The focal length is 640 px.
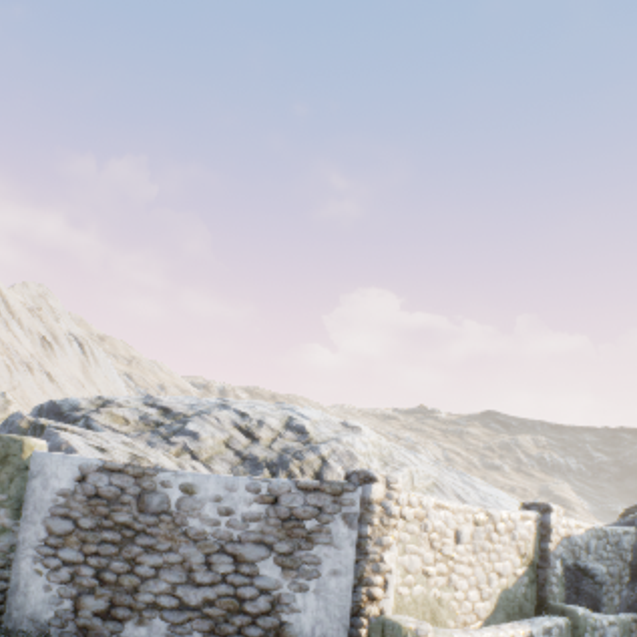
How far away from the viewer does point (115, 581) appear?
9.44 metres

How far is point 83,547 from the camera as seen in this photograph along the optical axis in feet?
31.7

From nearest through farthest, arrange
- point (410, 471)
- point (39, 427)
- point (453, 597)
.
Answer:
point (453, 597)
point (39, 427)
point (410, 471)

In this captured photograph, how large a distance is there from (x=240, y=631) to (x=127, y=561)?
2.09 metres

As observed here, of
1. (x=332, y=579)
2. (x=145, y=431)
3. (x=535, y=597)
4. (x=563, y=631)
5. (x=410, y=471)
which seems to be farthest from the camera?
(x=410, y=471)

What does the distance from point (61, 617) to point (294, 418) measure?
40.2 feet

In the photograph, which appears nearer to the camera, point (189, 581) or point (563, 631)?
point (189, 581)

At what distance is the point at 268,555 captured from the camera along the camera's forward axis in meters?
9.32

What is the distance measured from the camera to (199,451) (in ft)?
56.5

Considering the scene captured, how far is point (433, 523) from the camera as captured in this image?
10635 mm

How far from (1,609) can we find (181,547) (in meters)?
3.13

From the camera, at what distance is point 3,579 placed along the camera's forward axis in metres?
9.54

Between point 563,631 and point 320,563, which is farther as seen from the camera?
point 563,631

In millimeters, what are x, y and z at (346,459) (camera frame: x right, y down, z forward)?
(802, 4242, 18471)

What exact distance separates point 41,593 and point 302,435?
36.8ft

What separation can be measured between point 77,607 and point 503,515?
807cm

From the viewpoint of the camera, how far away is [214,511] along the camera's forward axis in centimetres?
962

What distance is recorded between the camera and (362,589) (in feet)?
29.4

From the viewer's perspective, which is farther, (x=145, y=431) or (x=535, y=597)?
(x=145, y=431)

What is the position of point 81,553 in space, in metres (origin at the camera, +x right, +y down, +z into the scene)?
(-3.80, 3.80, 9.64)

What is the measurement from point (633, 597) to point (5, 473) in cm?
1464

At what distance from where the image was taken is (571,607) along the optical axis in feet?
40.6

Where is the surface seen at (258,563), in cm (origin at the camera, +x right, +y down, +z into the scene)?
(-92, 378, 930)
